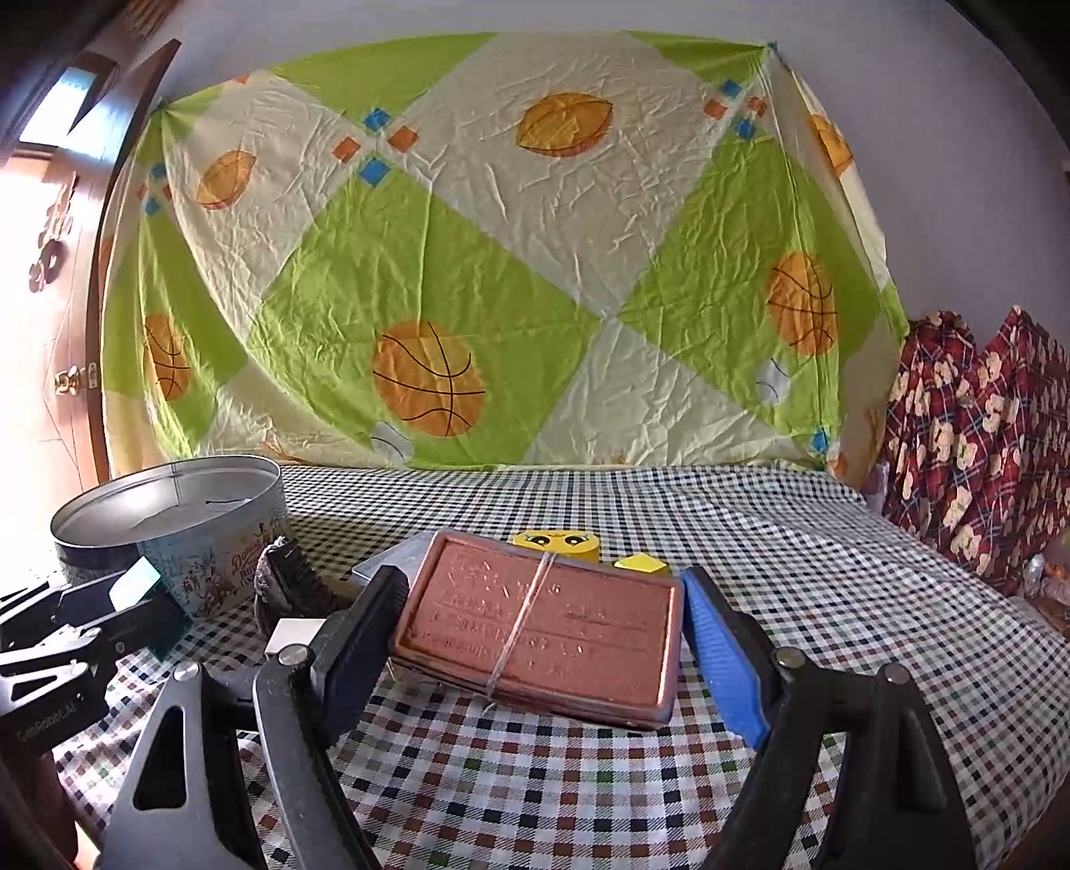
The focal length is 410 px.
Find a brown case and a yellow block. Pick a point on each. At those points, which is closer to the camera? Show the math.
Brown case: pixel (596, 648), depth ≈ 9.3 cm
Yellow block: pixel (577, 545), depth ≈ 28.7 cm
Compare the depths: 9.3 < 28.7
Closer to the camera: brown case
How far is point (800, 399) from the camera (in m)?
0.517
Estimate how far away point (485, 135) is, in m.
0.434
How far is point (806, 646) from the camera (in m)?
0.197
